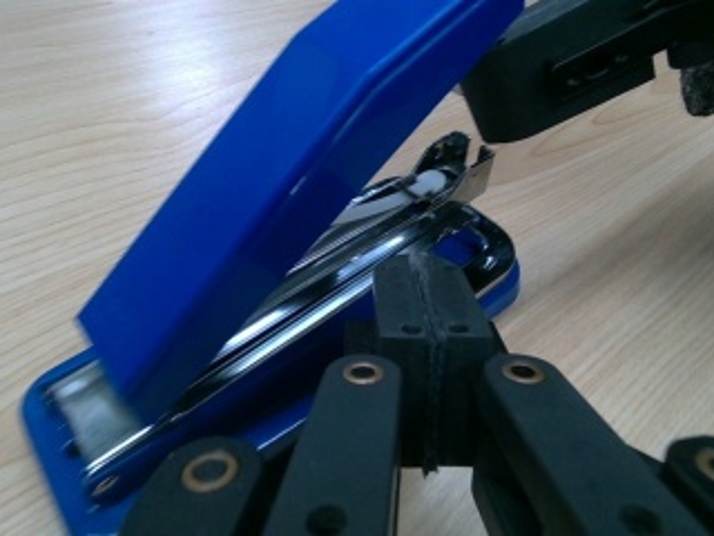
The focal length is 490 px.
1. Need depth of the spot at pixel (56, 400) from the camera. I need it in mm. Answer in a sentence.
The distance between the lens and the spot at pixel (56, 400) is 104mm.
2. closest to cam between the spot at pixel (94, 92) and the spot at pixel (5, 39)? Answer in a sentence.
Checking the spot at pixel (94, 92) against the spot at pixel (5, 39), the one with less depth is the spot at pixel (94, 92).
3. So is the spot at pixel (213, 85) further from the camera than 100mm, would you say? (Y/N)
Y.
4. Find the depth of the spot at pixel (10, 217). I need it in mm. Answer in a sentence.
From where the picture was taken, the spot at pixel (10, 217) is about 166mm away.
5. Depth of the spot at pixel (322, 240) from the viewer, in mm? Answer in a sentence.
The scene depth at the spot at pixel (322, 240) is 123mm.
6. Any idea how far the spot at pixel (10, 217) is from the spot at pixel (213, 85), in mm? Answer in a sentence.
The real-world distance between the spot at pixel (10, 217) and the spot at pixel (213, 85) is approximately 115mm.
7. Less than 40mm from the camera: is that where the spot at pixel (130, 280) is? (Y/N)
N.
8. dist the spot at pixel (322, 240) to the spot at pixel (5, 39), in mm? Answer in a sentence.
distance from the spot at pixel (322, 240) to the spot at pixel (5, 39) is roughly 267mm
